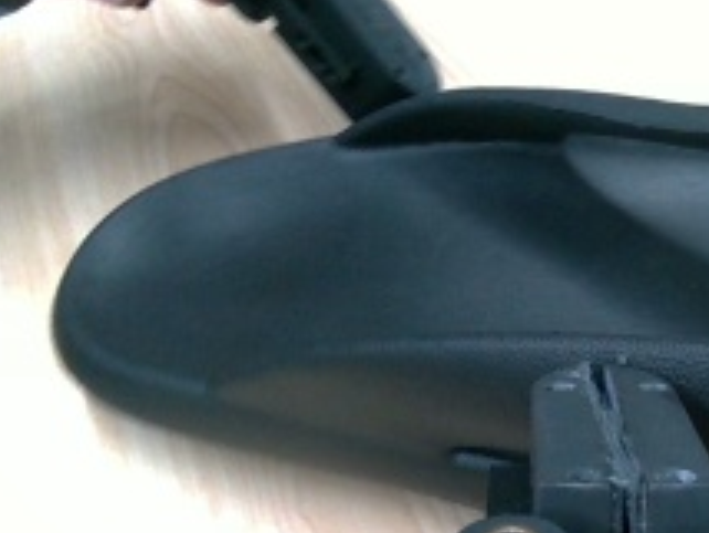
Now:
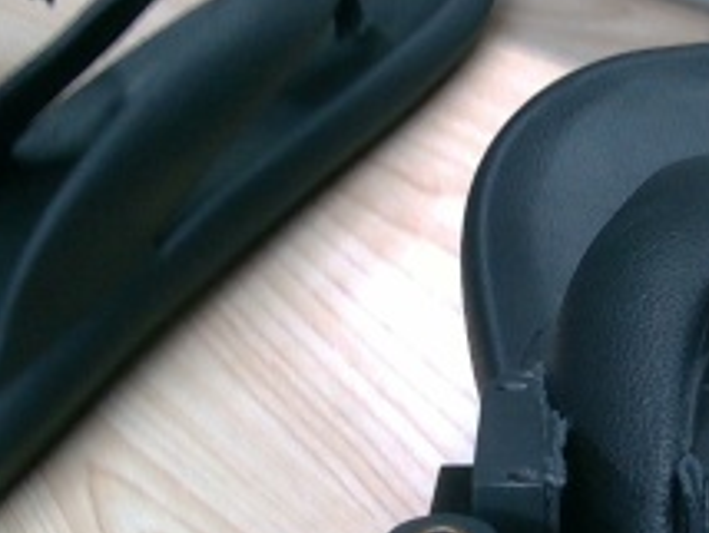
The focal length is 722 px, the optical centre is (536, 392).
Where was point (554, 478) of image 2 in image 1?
on the gripper
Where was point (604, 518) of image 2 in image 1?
moved
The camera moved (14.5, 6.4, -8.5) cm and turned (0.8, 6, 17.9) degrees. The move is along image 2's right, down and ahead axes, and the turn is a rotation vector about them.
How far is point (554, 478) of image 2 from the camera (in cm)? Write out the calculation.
Match in image 1: it moves with the camera, so can't triangulate
Estimated depth ≈ 8.2 cm
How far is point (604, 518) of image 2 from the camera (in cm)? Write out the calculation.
Match in image 1: it moved, so can't triangulate
Estimated depth ≈ 8.8 cm
